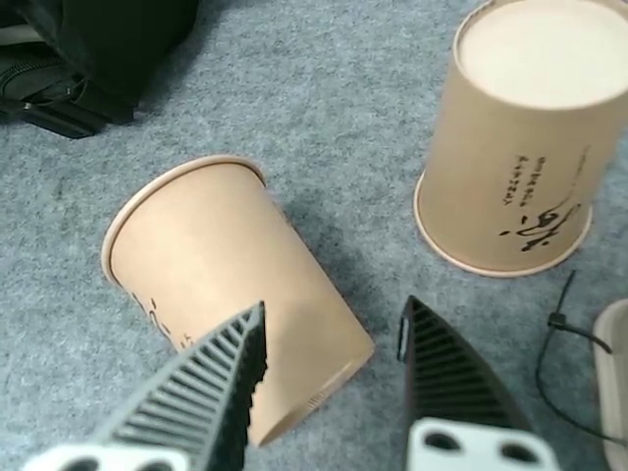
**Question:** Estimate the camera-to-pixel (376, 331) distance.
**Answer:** 194 millimeters

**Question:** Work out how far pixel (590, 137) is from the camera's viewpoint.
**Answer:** 129 millimeters

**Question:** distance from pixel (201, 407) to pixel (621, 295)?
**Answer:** 176 millimeters

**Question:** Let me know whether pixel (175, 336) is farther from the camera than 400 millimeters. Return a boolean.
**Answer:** false

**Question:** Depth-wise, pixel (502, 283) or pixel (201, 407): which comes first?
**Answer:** pixel (201, 407)

